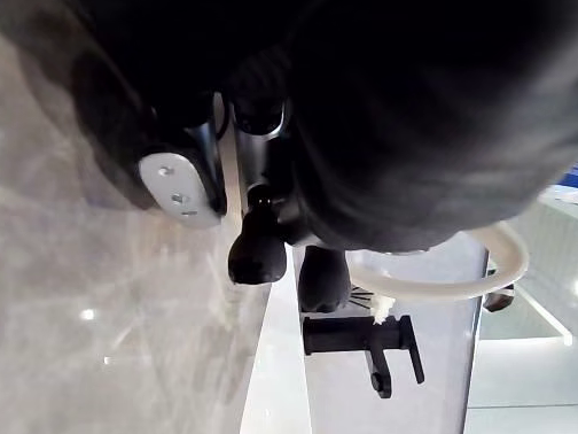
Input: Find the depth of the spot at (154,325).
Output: about 0.114 m
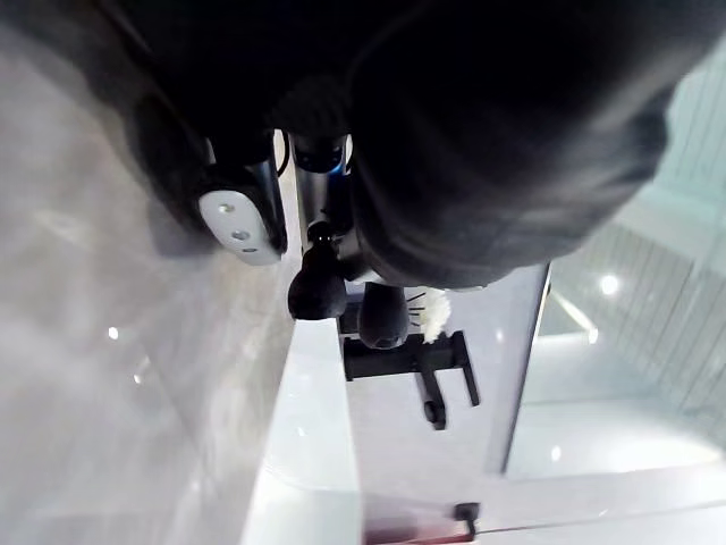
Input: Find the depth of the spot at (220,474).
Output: about 0.138 m
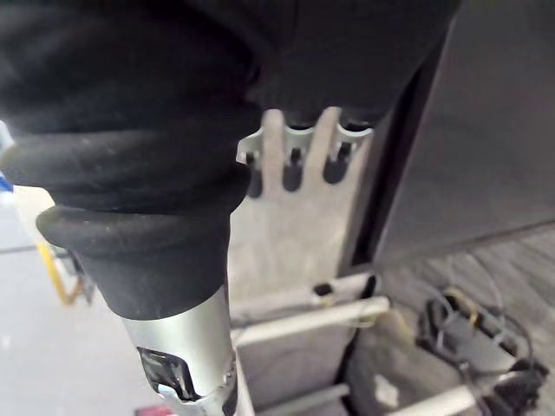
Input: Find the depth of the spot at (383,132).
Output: about 0.199 m
